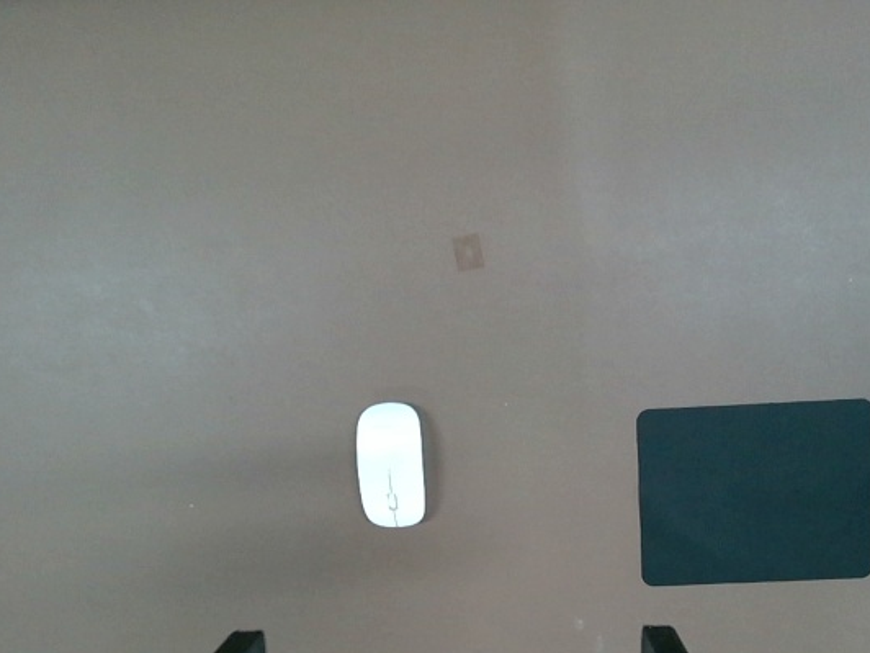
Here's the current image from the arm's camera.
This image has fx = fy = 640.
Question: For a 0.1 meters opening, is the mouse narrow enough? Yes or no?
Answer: Yes

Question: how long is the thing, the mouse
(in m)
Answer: 0.112

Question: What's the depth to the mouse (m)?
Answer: 0.566

